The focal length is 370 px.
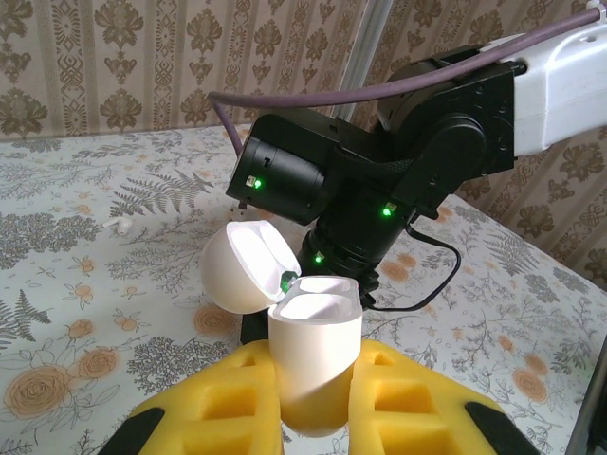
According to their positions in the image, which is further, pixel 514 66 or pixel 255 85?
pixel 255 85

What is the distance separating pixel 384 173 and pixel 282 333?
15.8 centimetres

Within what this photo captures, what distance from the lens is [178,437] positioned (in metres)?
0.056

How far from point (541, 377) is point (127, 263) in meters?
0.491

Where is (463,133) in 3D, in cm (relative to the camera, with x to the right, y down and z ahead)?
(8.1, -4.9, 18.9)

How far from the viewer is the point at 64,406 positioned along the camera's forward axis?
273 mm

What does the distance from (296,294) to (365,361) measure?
0.025 meters

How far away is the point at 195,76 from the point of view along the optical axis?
67.5 centimetres

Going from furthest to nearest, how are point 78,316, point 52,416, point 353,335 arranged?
point 78,316, point 52,416, point 353,335

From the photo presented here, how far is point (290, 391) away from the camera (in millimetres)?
77

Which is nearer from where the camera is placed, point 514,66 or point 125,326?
point 514,66

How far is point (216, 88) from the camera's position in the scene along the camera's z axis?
2.355 feet

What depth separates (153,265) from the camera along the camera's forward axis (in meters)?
0.402

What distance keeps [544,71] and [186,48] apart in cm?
60.1

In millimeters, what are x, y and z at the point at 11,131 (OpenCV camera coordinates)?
(-429, -141, 532)

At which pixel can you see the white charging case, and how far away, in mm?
[313,352], 74 mm

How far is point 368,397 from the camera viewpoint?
6.5cm

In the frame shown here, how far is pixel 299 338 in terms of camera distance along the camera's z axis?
0.075m
